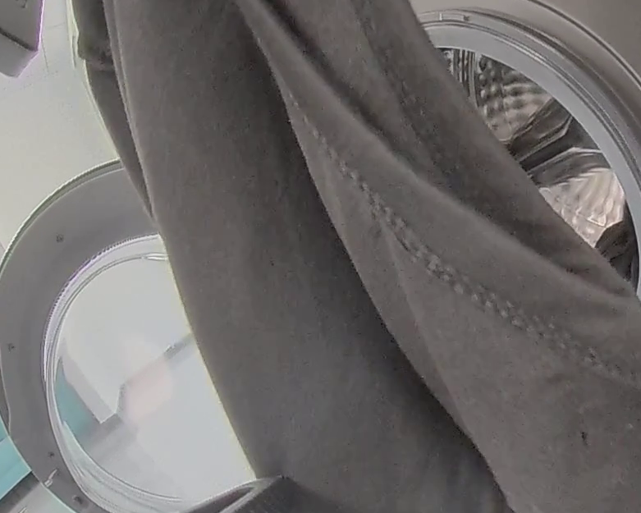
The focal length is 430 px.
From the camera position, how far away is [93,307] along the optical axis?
0.436 meters

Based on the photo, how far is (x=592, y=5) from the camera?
155mm

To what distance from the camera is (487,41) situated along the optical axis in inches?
8.39

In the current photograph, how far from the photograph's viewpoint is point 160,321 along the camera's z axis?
1.481ft

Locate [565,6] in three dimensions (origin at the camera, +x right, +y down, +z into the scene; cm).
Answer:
(11.0, -12.8, 16.8)

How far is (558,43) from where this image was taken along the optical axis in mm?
184

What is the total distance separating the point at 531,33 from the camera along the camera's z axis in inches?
7.56

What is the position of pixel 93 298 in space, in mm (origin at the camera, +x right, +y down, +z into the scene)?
(-233, 40, 438)

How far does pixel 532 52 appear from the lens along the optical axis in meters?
0.194

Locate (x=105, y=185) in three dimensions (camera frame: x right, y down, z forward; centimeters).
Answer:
(-22.2, -7.0, 44.3)

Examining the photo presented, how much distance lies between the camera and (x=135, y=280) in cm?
44.5

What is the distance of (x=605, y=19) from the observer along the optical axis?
154 mm
